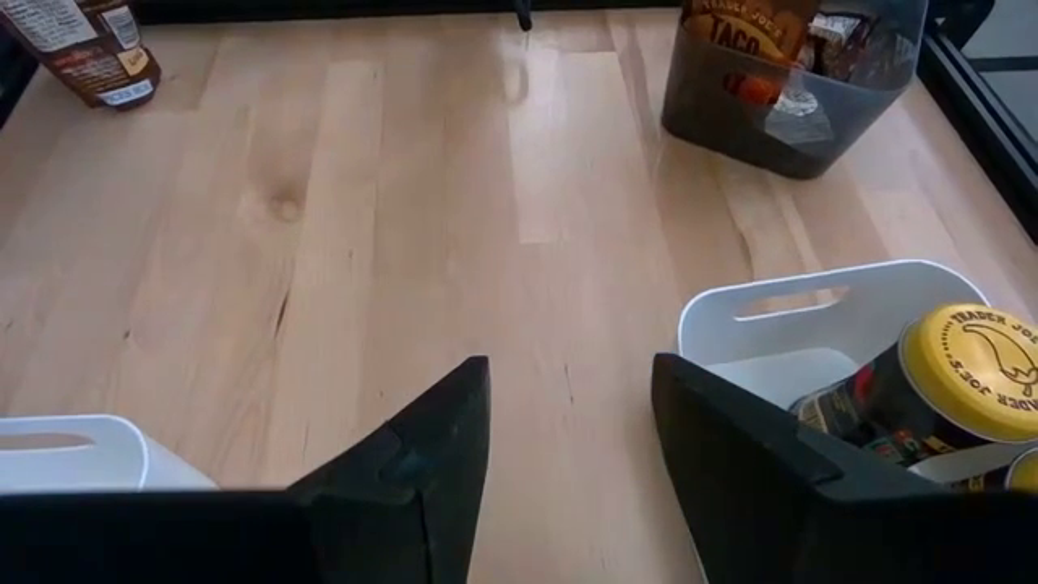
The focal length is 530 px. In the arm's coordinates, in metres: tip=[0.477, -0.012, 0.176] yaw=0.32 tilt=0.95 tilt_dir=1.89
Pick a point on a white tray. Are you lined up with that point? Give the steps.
White tray: pixel (787, 351)
Spot straight below the gripper: (542, 528)
Error right in the picture ≈ 0.139 m
Error up in the picture ≈ 0.089 m
Picture right, in the arm's axes = (cos(yaw), sin(yaw)) = (cos(0.32), sin(0.32)) = (0.949, 0.315)
Picture up, in the arm's axes = (-sin(yaw), cos(yaw)) = (-0.315, 0.949)
Move = error right · picture right + error up · picture up = 0.139 · (0.949, 0.315) + 0.089 · (-0.315, 0.949) = (0.104, 0.128) m
Target = tip + move = (0.477, -0.012) + (0.104, 0.128) = (0.581, 0.116) m
Distance to move = √(0.104² + 0.128²) = 0.165 m
Lined up (within 0.02 m)? 0.165 ≥ 0.02, so no
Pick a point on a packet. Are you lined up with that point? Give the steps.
Packet: pixel (81, 34)
Spot straight below the gripper: (542, 528)
Error right in the picture ≈ -0.314 m
Error up in the picture ≈ 0.303 m
Picture right, in the arm's axes = (cos(yaw), sin(yaw)) = (cos(0.32), sin(0.32)) = (0.949, 0.315)
Picture up, in the arm's axes = (-sin(yaw), cos(yaw)) = (-0.315, 0.949)
Move = error right · picture right + error up · picture up = -0.314 · (0.949, 0.315) + 0.303 · (-0.315, 0.949) = (-0.393, 0.189) m
Target = tip + move = (0.477, -0.012) + (-0.393, 0.189) = (0.084, 0.177) m
Distance to move = √((-0.393)² + 0.189²) = 0.436 m
Lined up (within 0.02 m)? 0.436 ≥ 0.02, so no
